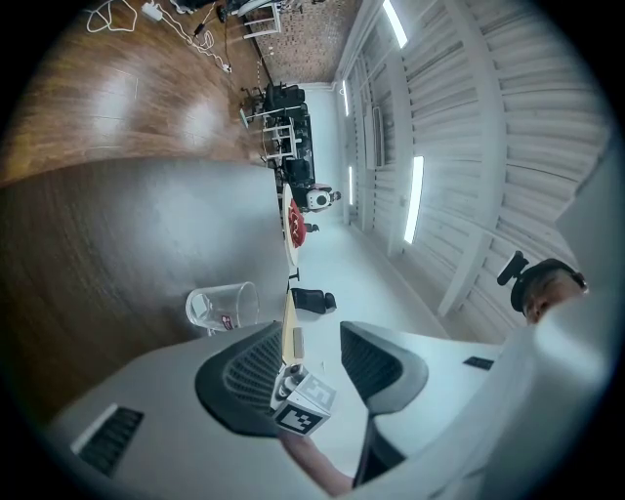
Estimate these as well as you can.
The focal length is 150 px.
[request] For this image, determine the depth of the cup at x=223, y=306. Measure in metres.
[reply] 0.2 m
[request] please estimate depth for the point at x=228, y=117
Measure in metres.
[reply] 1.7 m
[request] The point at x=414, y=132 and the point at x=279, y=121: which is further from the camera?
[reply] the point at x=279, y=121
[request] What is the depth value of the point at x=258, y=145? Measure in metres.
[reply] 3.1 m
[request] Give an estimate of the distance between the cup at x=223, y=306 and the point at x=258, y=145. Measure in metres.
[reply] 4.0 m
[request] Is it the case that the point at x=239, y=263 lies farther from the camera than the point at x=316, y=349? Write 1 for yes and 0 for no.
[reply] 0
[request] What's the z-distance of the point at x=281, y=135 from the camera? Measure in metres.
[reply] 4.5 m
